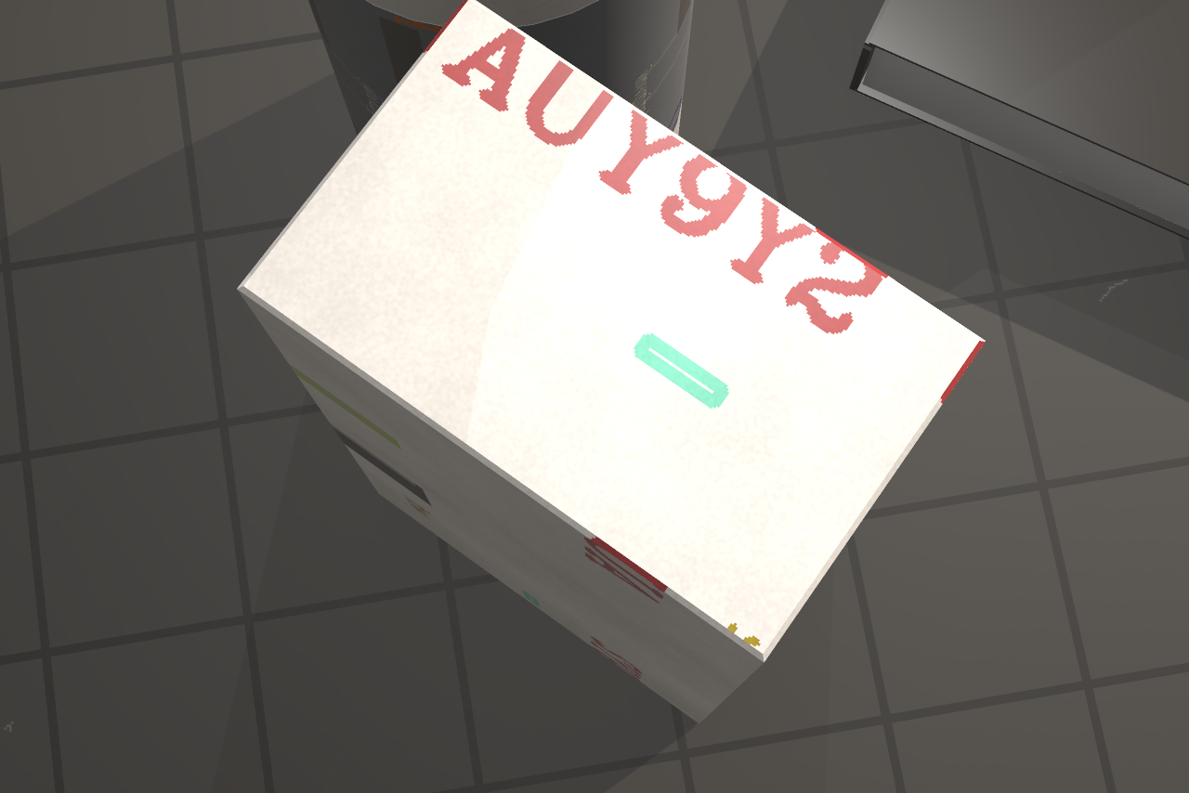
[request] I need to know: is the box at (600, 357) over 200 mm from the camera? True or false?
[reply] true
[request] checking depth order, the surface at (781, 525) or the surface at (96, 141) nearer the camera?
[reply] surface at (781, 525)
[request] The surface at (1144, 143) farther than the surface at (644, 180) by (mm)?
[reply] 155
[request] which of the surface at (1149, 290) and the surface at (635, 25) does the camera see from farther away
[reply] surface at (1149, 290)
